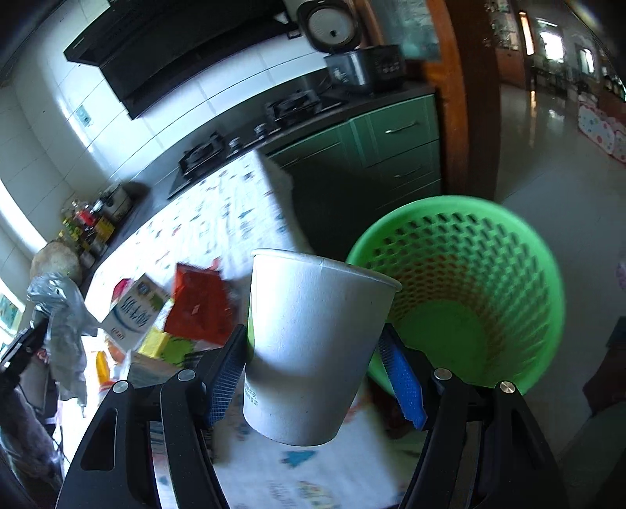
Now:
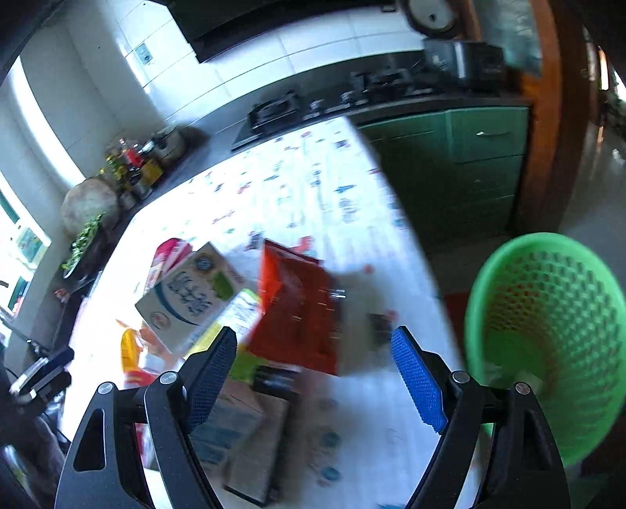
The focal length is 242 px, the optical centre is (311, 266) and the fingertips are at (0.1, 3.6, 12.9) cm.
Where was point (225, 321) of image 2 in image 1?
[157, 324]
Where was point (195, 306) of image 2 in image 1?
[140, 319]
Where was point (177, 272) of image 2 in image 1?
[126, 297]
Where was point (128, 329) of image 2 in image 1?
[99, 352]
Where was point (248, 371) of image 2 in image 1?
[179, 358]
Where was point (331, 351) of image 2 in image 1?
[227, 330]
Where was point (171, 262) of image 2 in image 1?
[123, 295]
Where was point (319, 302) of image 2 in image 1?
[213, 296]
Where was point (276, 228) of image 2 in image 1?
[197, 256]
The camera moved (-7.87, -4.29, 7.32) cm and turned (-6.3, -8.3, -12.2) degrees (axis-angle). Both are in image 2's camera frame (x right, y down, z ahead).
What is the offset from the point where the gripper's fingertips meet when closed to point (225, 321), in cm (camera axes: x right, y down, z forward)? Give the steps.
Match in image 1: (157, 324)
Lens distortion: large, but it has little effect on this depth
Corrected for the turn = (157, 324) rotated by (6.3, 8.3, 12.2) degrees = (199, 266)
Shift in y = 266 - 321 = -55 px
Pixels from centre = 266 - 266 = 0 px
Depth = (focal length * move down - pixels from centre * move ahead) / shift = (242 * (-4.29) - 0 * 7.32) / (-55) = (-1038.18 - 0) / (-55) = -1038.18 / (-55) = 18.9 cm
Right of the camera ≈ -7.3 cm
Down from the camera ≈ 4.6 cm
Offset = (right, down, depth) - fingertips = (-7.3, 4.6, 18.9) - (0.1, 3.6, 12.9) = (-7.4, 1.0, 6.0) cm
Would closing now pinch that exact spot? no
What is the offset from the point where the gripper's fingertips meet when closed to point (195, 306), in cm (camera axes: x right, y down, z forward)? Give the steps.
Match in image 1: (140, 319)
Lens distortion: large, but it has little effect on this depth
Corrected for the turn = (140, 319) rotated by (6.3, 8.3, 12.2) degrees = (185, 258)
Shift in y = 258 - 306 = -48 px
Pixels from centre = 258 - 266 = -8 px
Depth = (focal length * move down - pixels from centre * move ahead) / shift = (242 * (-4.29) - (-8) * 7.32) / (-48) = (-1038.18 - (-58.56)) / (-48) = -979.62 / (-48) = 20.4 cm
Right of the camera ≈ -10.8 cm
Down from the camera ≈ 3.7 cm
Offset = (right, down, depth) - fingertips = (-10.8, 3.7, 20.4) - (0.1, 3.6, 12.9) = (-10.9, 0.1, 7.5) cm
Would closing now pinch that exact spot? no
